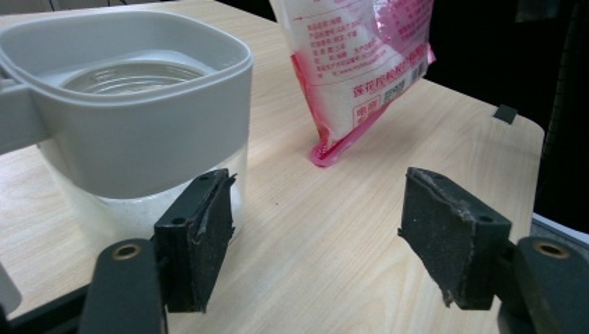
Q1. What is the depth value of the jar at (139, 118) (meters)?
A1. Its depth is about 0.084 meters.

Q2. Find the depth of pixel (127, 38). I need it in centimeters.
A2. I'd estimate 13.2 centimeters.

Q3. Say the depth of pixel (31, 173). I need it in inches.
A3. It's 7.4 inches away.

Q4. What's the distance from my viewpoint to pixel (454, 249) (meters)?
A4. The depth is 0.075 meters.

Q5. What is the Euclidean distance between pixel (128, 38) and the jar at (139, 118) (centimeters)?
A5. My estimate is 7.1 centimeters.

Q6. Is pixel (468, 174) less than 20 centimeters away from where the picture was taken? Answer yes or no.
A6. no

